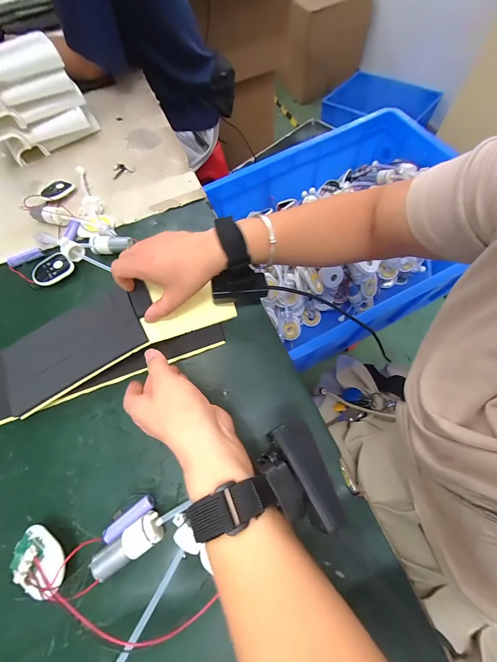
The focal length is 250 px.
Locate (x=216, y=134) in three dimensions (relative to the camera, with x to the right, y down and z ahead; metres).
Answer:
(-0.113, -0.700, 0.880)

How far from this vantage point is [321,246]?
293mm

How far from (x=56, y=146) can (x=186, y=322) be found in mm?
533

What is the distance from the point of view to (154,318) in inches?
11.29

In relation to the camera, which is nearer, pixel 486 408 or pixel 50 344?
pixel 486 408

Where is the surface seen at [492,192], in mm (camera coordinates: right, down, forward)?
(175, -99, 177)

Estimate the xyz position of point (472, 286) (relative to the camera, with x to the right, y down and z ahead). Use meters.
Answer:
(0.186, -0.037, 0.206)

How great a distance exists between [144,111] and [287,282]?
0.514 m

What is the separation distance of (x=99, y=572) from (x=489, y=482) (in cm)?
32.1

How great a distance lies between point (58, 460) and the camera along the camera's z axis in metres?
0.282

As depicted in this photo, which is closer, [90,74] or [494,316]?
[494,316]

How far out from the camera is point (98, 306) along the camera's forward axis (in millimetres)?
298

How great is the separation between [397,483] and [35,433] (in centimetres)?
45.7

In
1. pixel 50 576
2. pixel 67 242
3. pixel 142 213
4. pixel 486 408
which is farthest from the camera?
pixel 142 213

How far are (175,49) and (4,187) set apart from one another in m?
0.551

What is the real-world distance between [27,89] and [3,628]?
735 mm

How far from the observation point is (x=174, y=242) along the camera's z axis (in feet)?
0.852

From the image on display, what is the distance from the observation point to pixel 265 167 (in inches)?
21.16

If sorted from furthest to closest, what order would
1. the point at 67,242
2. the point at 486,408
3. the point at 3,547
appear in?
the point at 67,242 → the point at 3,547 → the point at 486,408

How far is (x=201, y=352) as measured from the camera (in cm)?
32.3

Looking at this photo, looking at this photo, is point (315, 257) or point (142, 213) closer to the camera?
point (315, 257)

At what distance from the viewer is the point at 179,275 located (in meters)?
0.257

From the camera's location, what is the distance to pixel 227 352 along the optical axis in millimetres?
326
